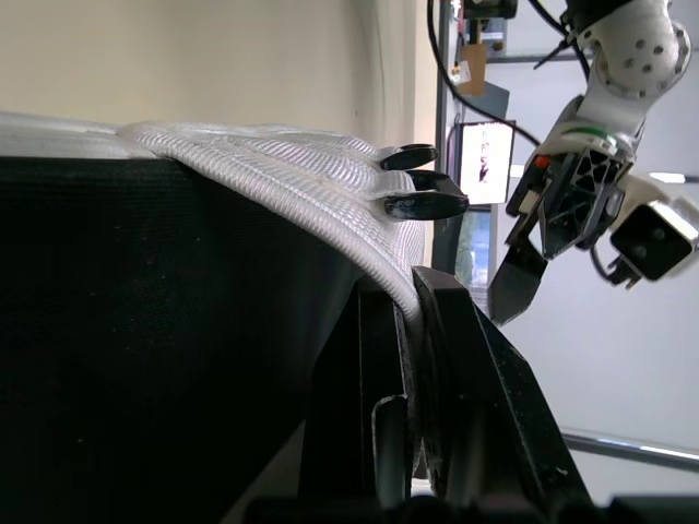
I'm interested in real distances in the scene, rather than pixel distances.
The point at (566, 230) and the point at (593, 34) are 141 mm apart.
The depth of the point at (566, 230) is 241 mm.
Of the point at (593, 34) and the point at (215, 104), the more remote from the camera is the point at (593, 34).
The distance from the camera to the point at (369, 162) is 130 mm.
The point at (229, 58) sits 169 mm from the camera.
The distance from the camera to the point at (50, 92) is 102 mm.
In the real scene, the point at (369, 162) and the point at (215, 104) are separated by 73 mm, point to point.
